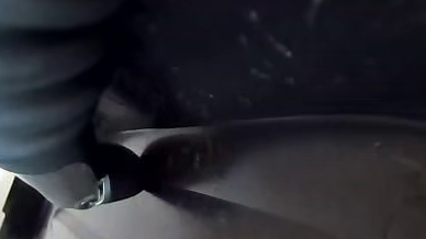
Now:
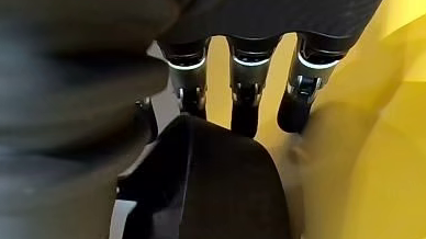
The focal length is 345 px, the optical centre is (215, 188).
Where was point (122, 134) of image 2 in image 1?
on the gripper
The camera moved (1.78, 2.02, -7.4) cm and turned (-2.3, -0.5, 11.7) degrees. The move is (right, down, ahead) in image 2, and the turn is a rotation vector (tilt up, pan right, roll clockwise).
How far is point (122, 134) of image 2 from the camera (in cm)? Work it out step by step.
Match in image 1: it moves with the camera, so can't triangulate
Depth ≈ 6.0 cm
